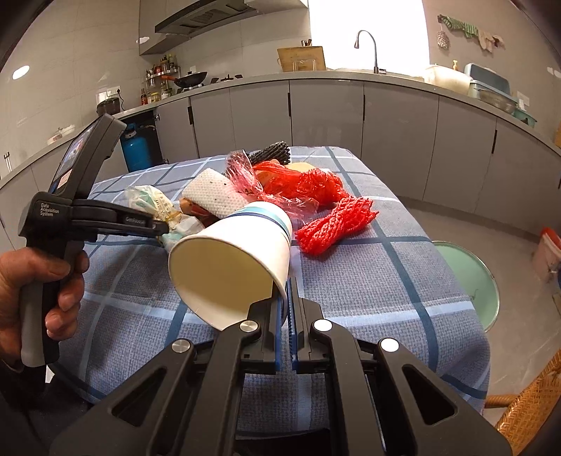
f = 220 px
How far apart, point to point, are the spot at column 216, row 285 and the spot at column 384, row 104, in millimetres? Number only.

1203

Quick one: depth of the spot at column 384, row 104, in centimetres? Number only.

91

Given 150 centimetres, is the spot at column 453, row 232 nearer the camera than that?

yes

